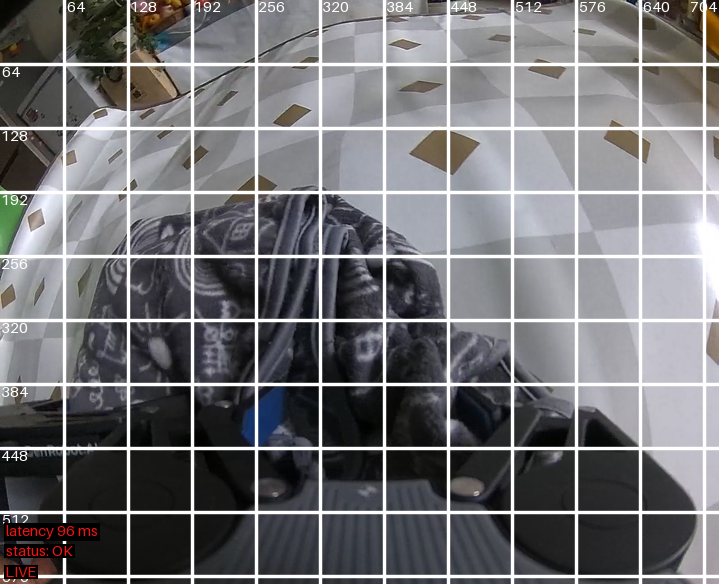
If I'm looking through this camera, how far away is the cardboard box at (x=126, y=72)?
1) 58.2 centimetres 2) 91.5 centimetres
2
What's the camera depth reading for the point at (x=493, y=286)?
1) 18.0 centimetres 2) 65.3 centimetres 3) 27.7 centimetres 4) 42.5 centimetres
1
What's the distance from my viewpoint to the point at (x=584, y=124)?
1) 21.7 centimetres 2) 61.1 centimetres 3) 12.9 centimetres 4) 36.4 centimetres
1
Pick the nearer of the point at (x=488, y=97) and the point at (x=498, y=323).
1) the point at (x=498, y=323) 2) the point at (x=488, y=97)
1
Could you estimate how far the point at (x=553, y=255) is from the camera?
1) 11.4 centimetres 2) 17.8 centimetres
2
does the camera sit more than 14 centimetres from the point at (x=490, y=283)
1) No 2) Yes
2
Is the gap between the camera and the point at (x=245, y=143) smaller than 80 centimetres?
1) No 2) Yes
2
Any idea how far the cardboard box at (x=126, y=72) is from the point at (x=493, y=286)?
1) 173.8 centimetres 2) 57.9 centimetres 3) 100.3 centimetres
1
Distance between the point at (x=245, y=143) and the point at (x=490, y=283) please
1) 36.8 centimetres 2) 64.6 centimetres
1
